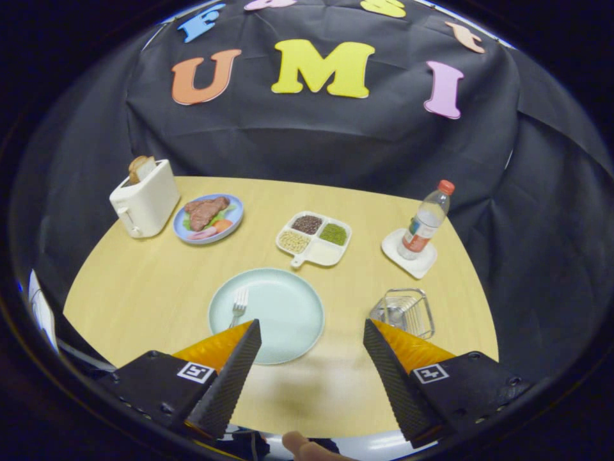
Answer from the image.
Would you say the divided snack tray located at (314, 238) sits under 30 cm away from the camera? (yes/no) No.
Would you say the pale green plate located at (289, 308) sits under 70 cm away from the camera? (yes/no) Yes.
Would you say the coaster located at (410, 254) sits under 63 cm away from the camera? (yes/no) Yes.
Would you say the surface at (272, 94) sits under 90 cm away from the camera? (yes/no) Yes.
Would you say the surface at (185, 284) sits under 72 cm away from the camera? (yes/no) Yes.
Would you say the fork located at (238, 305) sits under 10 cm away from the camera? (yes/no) No.
